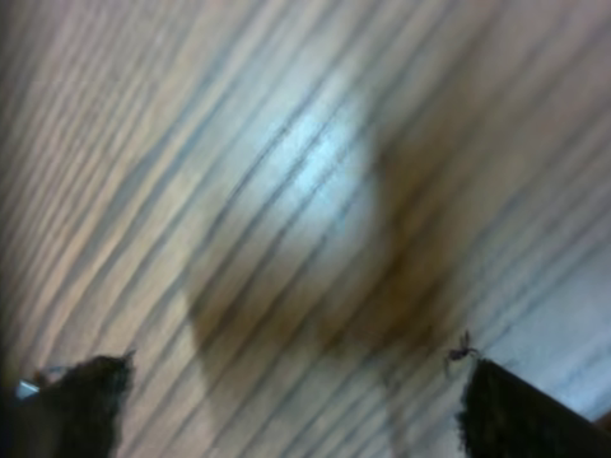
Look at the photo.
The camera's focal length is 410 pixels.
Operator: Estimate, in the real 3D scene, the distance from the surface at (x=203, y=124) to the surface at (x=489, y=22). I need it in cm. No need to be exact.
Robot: 8 centimeters.
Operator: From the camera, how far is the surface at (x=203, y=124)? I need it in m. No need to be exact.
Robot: 0.12 meters.
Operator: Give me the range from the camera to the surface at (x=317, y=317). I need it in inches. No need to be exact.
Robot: 5 inches.
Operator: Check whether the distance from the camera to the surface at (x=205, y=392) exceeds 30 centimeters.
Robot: No.
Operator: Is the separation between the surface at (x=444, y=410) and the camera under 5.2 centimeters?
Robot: No.
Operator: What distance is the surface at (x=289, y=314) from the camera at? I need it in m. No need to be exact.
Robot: 0.12 meters.
